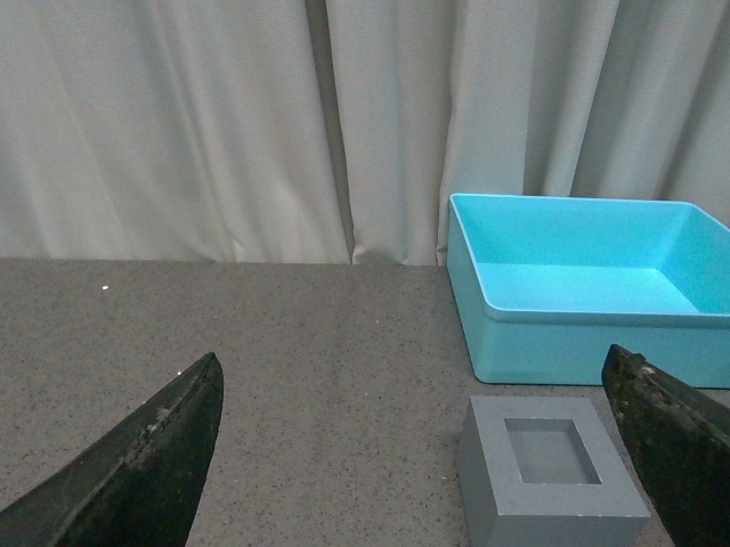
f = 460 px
the square-recess cube at pixel [552, 468] depth value:
0.31 m
measured depth of point [664, 46]:
0.50 m
camera depth of point [56, 117]:
0.52 m
more distant of point [484, 311] / point [362, 266]:
Point [362, 266]
farther from viewpoint point [314, 188] vs point [567, 489]:
Point [314, 188]
point [402, 313] depth value:
0.54 m
